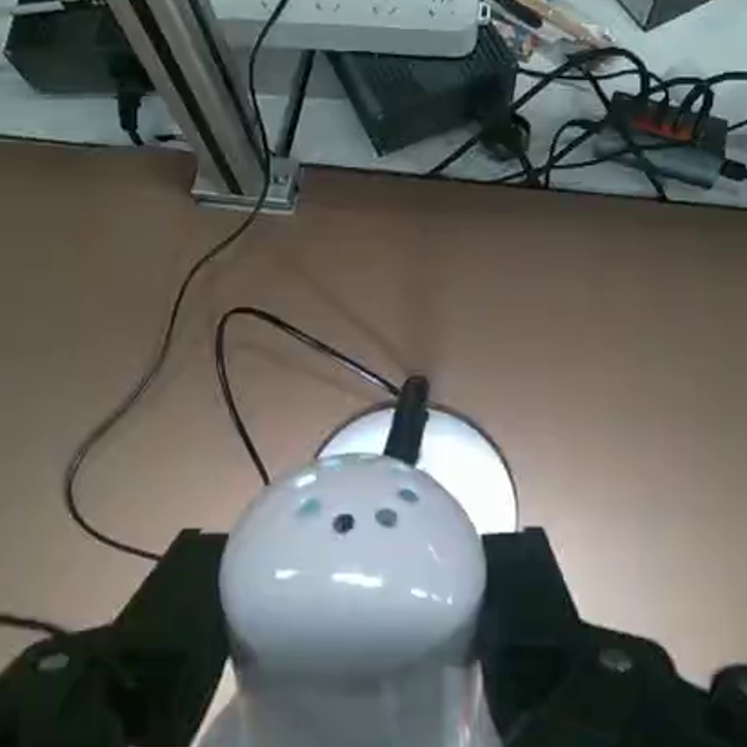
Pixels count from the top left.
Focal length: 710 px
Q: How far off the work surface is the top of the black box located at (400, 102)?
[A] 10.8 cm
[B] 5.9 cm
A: [B] 5.9 cm
